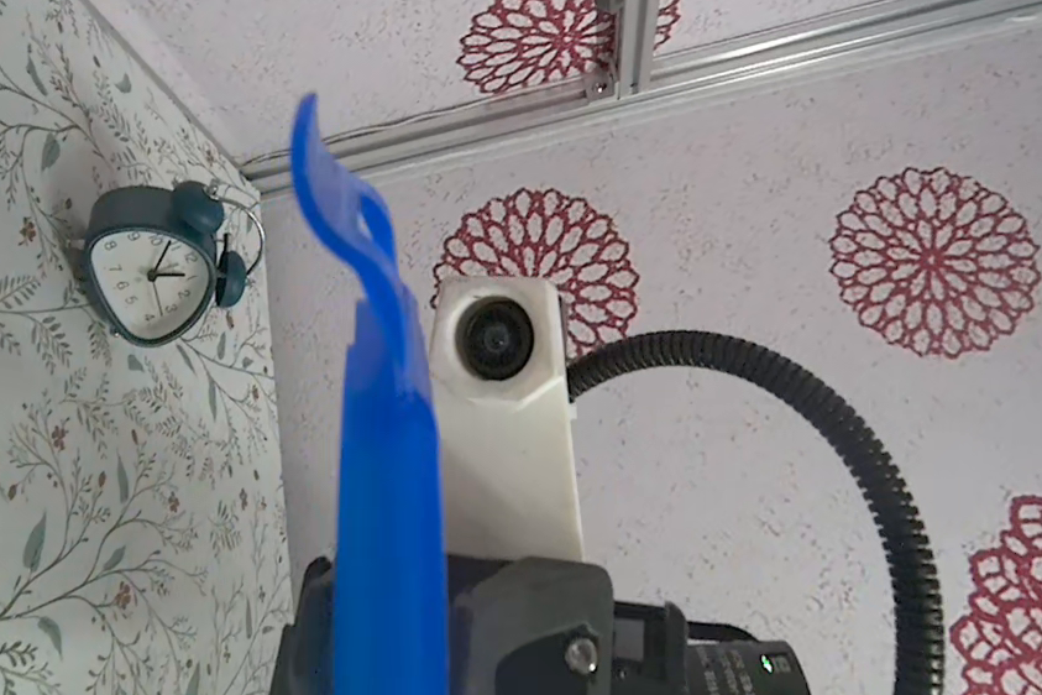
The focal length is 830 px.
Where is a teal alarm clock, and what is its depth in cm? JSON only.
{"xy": [157, 261], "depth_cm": 50.6}
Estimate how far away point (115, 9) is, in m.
0.62
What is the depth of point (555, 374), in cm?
21.0
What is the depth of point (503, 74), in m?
0.82
